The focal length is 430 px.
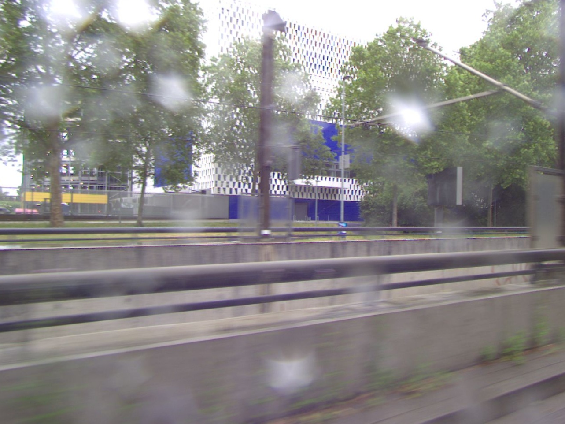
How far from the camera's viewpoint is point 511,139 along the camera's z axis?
114 ft

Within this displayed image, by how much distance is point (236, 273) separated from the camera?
11.3 m

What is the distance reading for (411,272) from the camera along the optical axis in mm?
14780

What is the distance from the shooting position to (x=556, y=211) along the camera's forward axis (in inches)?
208

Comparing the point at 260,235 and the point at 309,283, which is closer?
the point at 260,235

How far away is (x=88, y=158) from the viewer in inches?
1654

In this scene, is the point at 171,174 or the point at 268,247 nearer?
the point at 268,247

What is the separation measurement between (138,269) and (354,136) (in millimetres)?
23827

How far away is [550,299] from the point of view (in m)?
4.74

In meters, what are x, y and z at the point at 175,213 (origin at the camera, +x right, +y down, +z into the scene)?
(-12.51, 0.23, 50.70)

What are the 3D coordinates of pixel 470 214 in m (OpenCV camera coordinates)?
(23.04, 0.32, 52.93)

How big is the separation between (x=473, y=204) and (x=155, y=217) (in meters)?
37.8

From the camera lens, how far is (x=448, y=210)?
51.0 meters

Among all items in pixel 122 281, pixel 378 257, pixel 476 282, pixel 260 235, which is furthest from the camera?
pixel 476 282

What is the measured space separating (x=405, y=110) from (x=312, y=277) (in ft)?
20.8

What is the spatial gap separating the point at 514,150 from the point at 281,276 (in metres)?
31.7

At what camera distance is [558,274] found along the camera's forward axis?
203 inches

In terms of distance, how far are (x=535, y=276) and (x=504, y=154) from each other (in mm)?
35644

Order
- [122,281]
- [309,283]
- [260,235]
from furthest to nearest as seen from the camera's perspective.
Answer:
[309,283] > [260,235] > [122,281]

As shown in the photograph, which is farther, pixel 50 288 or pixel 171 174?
pixel 171 174

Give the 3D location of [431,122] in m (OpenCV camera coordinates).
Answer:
(10.68, -6.12, 30.86)

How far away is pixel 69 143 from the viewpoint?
1181 inches

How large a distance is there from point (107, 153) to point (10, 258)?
3316cm
